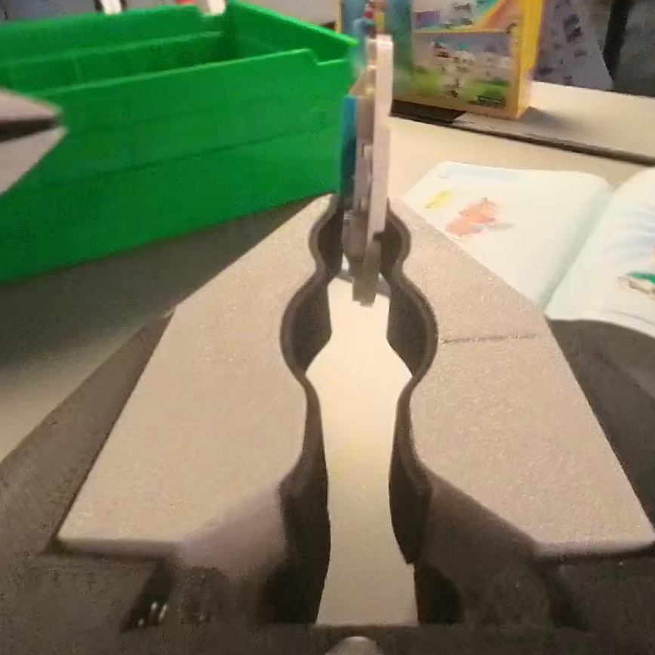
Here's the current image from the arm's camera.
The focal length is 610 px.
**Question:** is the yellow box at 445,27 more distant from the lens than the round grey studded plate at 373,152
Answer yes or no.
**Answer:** yes

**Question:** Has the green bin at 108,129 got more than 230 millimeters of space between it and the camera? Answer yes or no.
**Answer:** yes

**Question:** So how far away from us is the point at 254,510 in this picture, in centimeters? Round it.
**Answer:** About 7 centimeters.

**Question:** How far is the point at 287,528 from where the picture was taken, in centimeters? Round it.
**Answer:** Roughly 8 centimeters from the viewpoint.

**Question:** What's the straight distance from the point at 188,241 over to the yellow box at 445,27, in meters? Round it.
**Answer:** 0.32 meters

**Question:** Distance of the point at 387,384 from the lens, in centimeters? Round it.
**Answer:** 27 centimeters, roughly.

